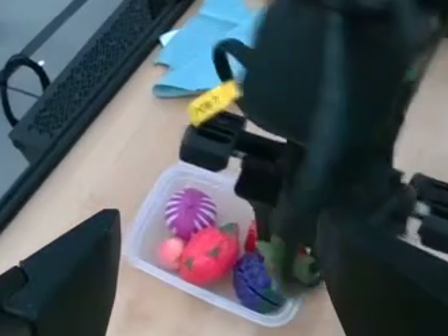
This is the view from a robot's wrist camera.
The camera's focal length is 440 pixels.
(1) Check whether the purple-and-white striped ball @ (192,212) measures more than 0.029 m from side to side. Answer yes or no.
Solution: Yes
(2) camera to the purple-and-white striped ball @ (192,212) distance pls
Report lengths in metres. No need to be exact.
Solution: 0.45
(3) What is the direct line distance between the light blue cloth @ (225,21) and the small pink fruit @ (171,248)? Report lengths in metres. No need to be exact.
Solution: 0.37
